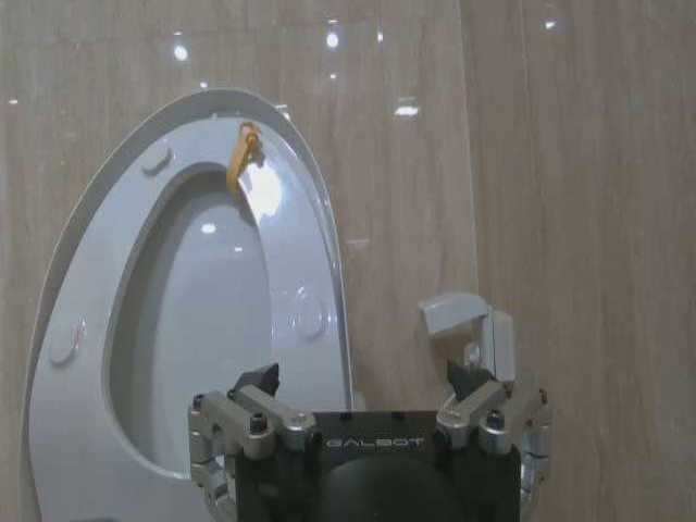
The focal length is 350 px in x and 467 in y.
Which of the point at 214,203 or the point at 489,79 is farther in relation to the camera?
the point at 489,79

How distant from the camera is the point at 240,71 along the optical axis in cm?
77.2

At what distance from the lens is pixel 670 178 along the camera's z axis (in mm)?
350

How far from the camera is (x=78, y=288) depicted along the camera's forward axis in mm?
431

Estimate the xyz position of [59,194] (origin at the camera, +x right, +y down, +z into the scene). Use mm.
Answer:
(-632, -116, 761)

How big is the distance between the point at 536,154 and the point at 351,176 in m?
0.344

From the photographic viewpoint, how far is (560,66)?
1.719ft

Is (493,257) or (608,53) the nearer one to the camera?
(608,53)

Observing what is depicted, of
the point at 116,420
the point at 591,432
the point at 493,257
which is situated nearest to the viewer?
the point at 116,420

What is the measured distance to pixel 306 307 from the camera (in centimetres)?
41.0

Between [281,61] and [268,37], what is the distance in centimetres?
5.3

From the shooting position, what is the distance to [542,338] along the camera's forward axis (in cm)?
59.4

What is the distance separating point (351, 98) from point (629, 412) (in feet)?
2.034

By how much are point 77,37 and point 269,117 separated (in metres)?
0.604

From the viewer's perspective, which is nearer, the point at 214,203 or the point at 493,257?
the point at 214,203

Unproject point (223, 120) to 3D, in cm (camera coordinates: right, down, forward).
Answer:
(-18.1, -15.5, 50.2)

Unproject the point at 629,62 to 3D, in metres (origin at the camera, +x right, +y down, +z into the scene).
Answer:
(0.313, -0.171, 0.395)

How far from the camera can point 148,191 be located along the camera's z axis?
0.472 metres

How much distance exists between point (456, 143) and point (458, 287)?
227mm

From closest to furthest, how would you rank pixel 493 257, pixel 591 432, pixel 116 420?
pixel 116 420 < pixel 591 432 < pixel 493 257

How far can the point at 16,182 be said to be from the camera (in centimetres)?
76.4

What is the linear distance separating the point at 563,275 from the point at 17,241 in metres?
1.063

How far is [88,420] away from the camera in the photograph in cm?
38.8
